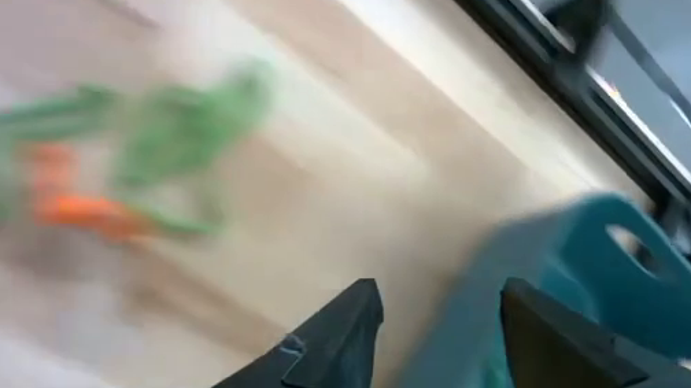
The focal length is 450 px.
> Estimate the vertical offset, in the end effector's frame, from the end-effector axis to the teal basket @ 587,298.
Move the gripper 9.8 cm down.
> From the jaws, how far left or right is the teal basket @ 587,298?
It's 11.7 cm to the right.
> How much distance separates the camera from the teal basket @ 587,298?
It's roughly 30.9 cm from the lens.
